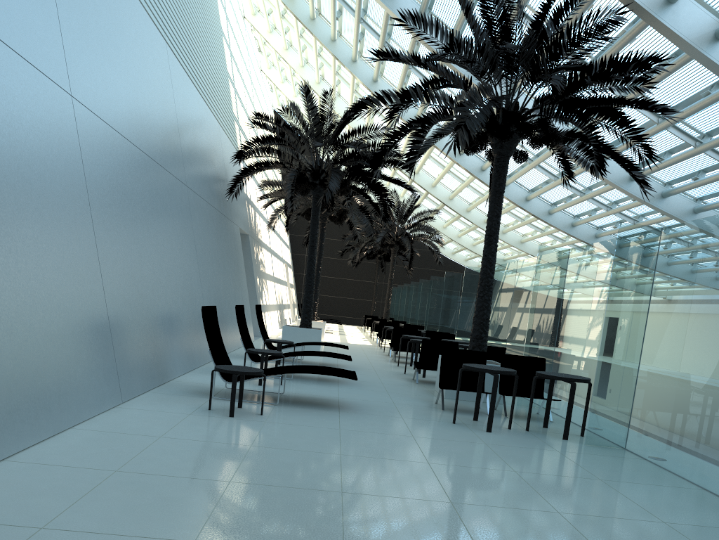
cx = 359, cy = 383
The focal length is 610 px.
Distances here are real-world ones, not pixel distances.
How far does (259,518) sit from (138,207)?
599cm

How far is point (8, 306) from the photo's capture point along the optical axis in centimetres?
471

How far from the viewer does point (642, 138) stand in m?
9.90

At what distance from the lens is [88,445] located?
198 inches

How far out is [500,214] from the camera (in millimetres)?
10341

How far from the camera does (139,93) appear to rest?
8.95 m

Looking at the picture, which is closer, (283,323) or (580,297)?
(580,297)

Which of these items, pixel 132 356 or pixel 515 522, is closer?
pixel 515 522

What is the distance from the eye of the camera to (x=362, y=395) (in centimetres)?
951

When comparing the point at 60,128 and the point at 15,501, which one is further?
the point at 60,128

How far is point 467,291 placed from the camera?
15.6m

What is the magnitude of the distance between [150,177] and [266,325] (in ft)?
40.9

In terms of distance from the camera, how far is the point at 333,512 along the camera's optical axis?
407 cm

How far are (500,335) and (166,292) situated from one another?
23.0 feet

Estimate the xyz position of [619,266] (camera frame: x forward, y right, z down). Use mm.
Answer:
(7152, 3040, -1368)

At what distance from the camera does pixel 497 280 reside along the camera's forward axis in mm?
12775

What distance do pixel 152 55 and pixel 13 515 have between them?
9.03 meters

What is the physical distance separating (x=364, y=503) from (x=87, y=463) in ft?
6.83

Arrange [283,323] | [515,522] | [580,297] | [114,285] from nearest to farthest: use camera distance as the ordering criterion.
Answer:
[515,522] → [114,285] → [580,297] → [283,323]

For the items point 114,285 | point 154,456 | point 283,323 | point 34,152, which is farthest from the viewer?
point 283,323

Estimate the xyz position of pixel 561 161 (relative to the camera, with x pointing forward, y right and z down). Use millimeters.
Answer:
(11678, 3851, -4243)

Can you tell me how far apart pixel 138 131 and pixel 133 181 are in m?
1.01

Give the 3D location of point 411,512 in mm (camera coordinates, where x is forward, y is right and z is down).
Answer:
(4229, 357, 889)
